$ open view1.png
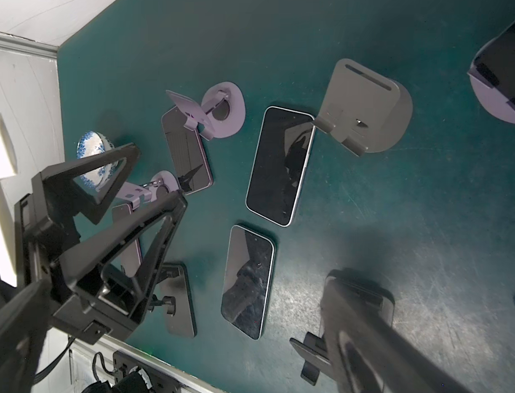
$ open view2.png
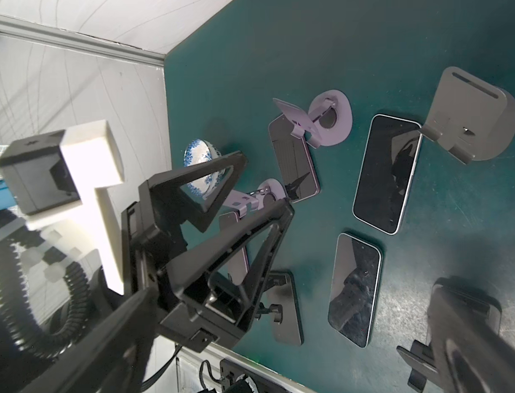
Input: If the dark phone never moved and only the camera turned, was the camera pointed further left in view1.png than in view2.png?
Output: no
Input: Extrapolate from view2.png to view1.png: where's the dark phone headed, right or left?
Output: left
